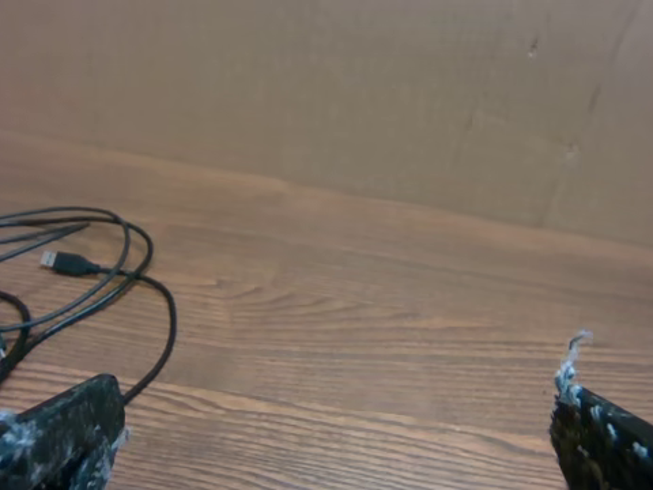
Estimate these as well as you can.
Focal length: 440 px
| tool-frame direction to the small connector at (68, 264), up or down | down |
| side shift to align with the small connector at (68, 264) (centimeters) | 22.8 to the left |
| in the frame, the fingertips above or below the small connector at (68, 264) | below |
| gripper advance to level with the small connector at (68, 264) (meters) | 0.249 |
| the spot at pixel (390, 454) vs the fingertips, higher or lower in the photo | lower |
